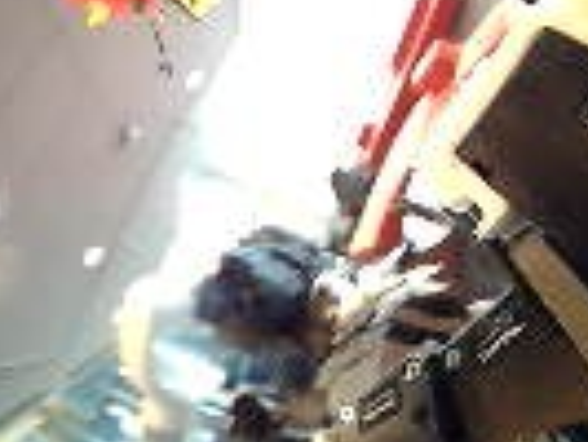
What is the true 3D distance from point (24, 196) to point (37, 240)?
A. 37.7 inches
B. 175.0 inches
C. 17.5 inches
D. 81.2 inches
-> C.
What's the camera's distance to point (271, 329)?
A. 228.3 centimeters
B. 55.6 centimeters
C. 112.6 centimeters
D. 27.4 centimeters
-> D.
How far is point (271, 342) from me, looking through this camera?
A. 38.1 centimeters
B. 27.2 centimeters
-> B.
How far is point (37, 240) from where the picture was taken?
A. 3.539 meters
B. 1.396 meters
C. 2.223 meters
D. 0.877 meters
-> C.
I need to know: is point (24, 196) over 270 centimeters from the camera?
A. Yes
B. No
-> B.
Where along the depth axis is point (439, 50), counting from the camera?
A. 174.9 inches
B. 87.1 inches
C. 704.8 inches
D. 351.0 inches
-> B.
